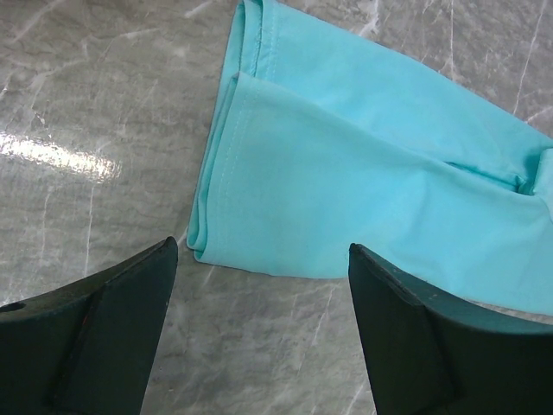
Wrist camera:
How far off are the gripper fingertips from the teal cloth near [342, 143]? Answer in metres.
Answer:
0.161 m
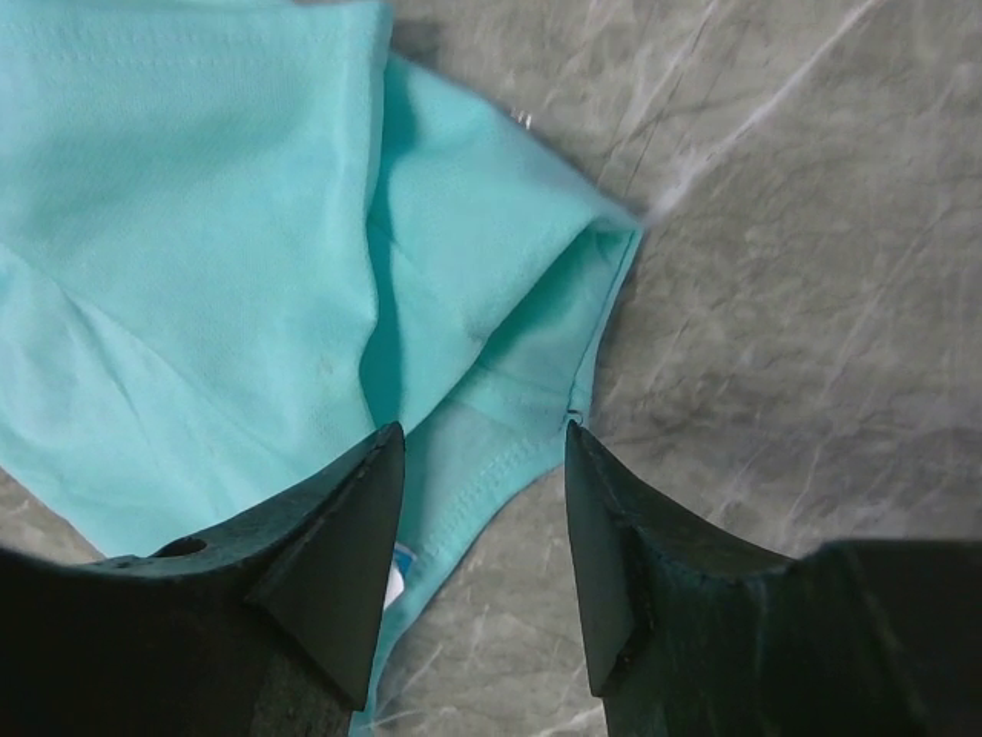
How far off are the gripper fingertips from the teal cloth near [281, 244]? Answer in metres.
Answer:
0.090 m
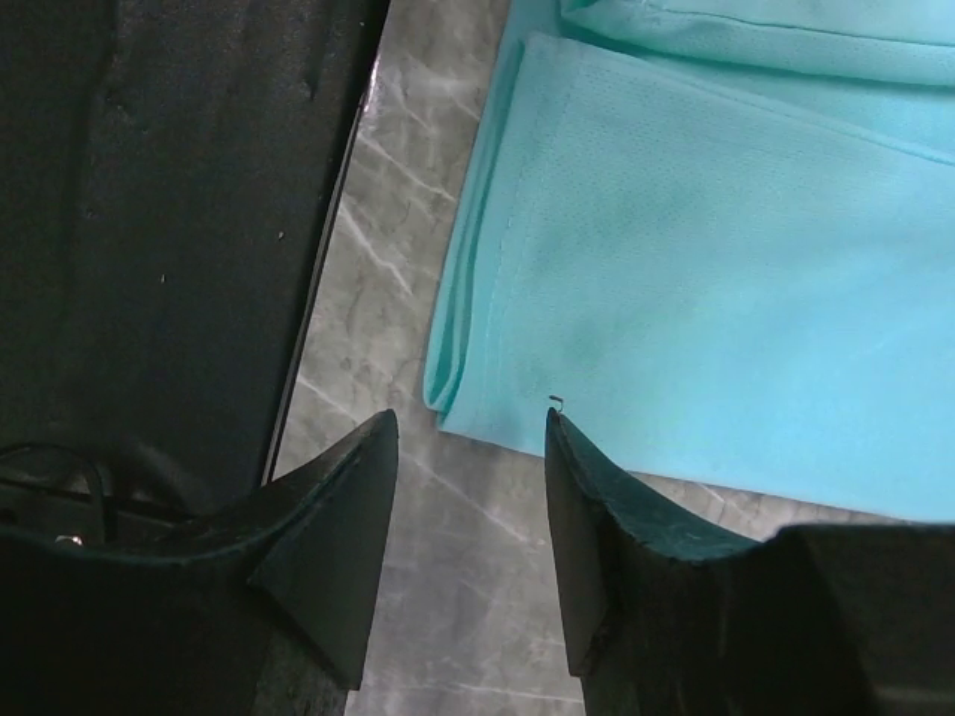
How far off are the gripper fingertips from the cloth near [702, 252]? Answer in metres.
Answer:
0.094 m
